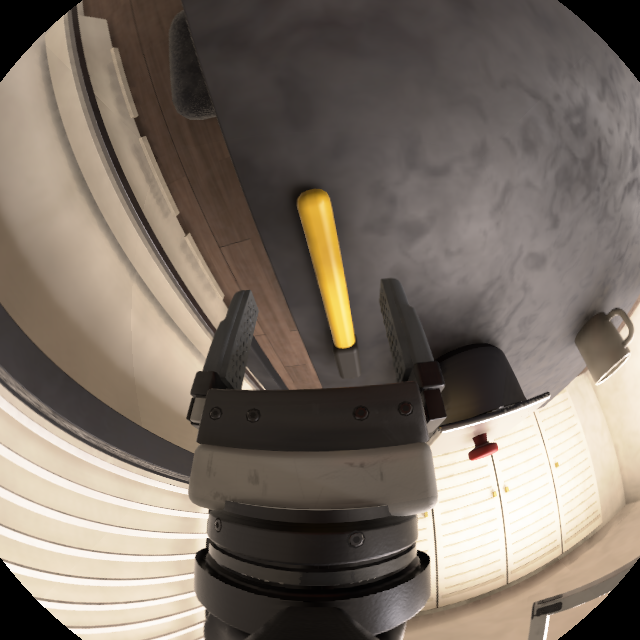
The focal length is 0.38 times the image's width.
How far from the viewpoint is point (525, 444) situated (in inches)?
80.87

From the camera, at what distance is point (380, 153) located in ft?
0.35

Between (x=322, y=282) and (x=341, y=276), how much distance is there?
0.01 m

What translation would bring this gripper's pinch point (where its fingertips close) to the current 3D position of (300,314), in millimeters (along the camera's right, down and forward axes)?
(-14, 9, 66)

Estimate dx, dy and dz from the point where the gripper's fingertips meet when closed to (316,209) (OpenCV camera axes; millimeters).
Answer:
(0, -43, -15)

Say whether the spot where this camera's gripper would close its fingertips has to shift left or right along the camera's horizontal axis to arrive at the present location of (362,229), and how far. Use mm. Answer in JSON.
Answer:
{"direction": "right", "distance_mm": 29}

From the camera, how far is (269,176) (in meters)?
0.12

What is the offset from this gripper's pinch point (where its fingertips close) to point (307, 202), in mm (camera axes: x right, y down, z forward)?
(-4, -46, -17)

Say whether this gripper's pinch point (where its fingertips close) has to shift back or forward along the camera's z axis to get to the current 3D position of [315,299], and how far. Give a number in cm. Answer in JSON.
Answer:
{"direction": "forward", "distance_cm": 5.5}

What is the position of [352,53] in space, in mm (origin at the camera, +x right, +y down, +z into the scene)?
(16, -130, 64)

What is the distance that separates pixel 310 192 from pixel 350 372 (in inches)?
6.37

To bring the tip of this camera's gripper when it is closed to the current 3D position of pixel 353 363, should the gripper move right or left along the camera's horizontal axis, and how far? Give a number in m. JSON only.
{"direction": "right", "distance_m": 0.032}

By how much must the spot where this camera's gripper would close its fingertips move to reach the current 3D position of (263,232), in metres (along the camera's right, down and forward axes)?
(-0.034, -0.042, 0.013)

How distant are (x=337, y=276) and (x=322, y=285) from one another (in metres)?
0.01

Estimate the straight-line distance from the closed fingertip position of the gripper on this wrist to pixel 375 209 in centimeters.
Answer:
6.3

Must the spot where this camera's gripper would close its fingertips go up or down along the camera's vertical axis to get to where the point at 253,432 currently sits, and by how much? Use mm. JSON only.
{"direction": "down", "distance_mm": 46}

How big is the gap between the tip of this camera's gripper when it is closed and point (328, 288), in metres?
0.03

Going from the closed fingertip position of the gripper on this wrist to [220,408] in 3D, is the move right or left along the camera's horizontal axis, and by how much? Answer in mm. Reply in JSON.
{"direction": "left", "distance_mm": 29}

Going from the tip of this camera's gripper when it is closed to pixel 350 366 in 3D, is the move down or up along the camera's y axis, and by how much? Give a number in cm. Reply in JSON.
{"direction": "down", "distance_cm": 5.6}

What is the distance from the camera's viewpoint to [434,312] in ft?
0.64
